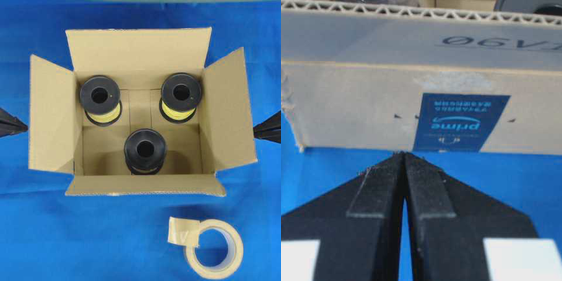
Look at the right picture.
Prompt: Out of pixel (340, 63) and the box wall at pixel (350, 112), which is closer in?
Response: pixel (340, 63)

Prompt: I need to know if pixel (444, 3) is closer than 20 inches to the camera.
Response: yes

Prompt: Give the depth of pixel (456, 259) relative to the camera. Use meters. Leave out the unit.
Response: 0.079

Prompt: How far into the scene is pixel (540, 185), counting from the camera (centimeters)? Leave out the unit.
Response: 31.4

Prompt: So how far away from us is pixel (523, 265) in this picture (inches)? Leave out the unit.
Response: 3.1

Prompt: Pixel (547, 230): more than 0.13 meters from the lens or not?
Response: yes

